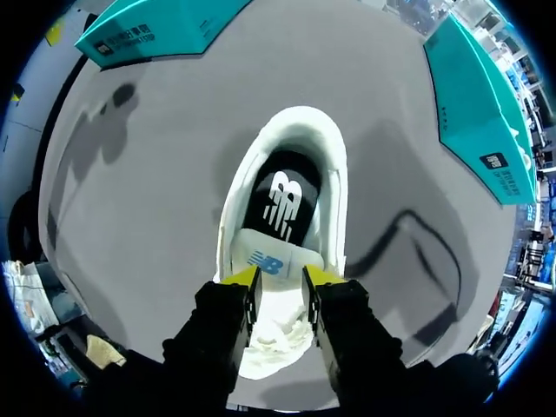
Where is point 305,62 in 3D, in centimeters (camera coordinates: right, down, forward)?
(3.3, -19.6, 20.8)

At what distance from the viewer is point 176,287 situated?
196 millimetres

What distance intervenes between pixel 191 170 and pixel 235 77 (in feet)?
0.455

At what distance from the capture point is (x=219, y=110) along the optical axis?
0.203m

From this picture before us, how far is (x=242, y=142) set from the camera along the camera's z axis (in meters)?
0.203

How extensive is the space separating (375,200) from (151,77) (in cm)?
39.7

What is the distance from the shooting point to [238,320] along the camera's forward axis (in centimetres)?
6.5

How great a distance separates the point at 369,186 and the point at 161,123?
0.949 ft

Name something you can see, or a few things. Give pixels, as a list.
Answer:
- tongue (275, 259)

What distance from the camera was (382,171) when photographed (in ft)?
0.681

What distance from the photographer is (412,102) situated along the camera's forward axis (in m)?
0.212

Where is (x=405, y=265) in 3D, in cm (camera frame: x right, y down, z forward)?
(17.4, 9.2, 20.6)

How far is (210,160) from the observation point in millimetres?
201

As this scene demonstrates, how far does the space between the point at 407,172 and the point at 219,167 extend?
245mm

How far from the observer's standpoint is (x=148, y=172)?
0.198 meters

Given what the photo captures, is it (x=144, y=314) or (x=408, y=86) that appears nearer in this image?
(x=144, y=314)
